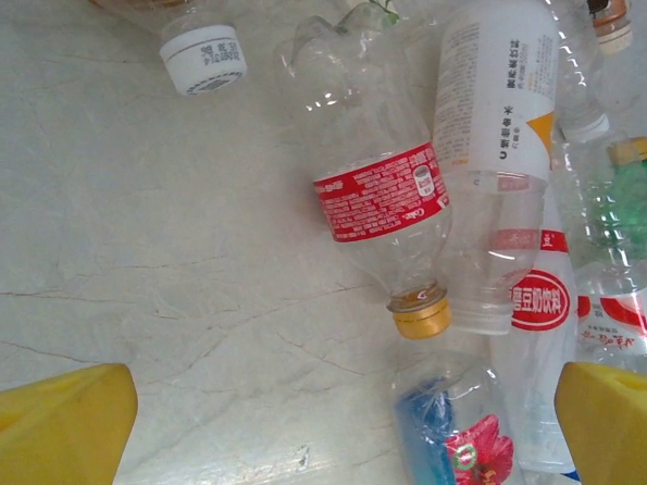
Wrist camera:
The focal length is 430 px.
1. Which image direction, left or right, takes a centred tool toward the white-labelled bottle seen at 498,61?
right
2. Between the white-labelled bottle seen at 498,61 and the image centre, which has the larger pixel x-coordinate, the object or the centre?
the object
